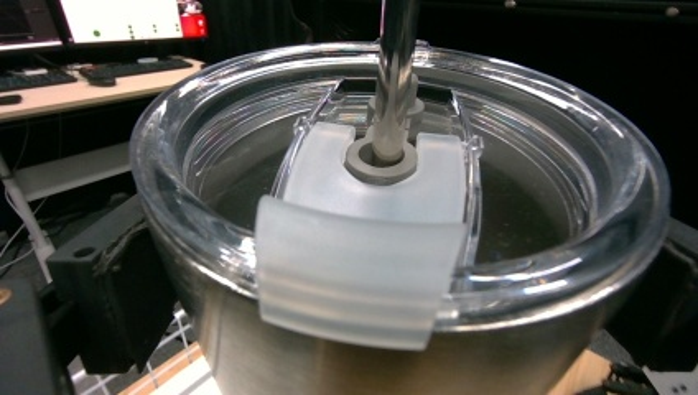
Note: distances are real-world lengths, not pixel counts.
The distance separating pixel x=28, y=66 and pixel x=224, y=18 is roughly 0.88 metres.
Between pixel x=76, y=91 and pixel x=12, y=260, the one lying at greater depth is pixel x=12, y=260.
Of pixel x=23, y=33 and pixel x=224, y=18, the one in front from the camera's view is pixel x=23, y=33.
